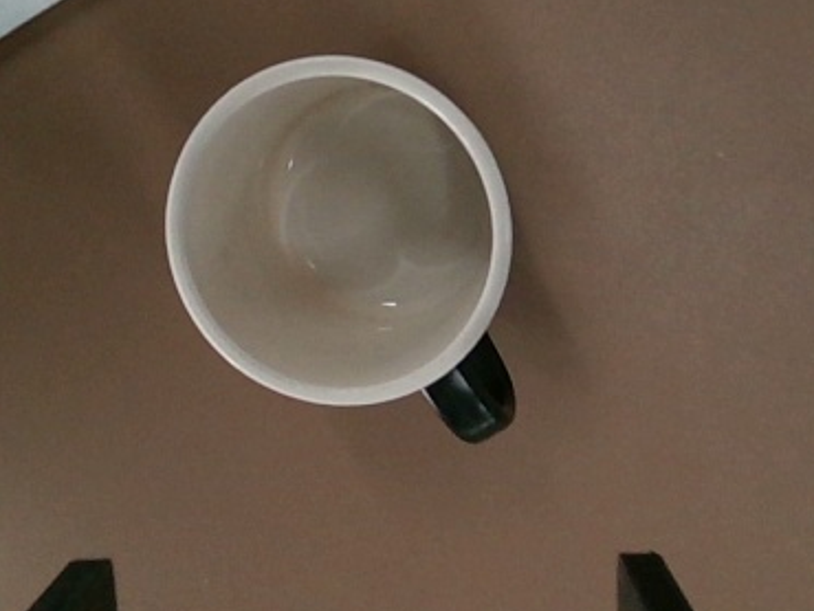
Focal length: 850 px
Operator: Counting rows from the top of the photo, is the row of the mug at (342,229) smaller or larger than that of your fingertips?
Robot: The row number is smaller for the mug at (342,229).
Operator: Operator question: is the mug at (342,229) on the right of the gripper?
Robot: no
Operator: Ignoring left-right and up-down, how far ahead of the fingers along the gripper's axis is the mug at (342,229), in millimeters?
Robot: Measured along the approach axis, the fingertips are short of the mug at (342,229) by 161 millimeters.
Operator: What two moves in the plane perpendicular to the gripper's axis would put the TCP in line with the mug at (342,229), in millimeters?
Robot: Aligning the claw with the mug at (342,229) in gripper coordinates takes 19 millimeters left and 52 millimeters up.
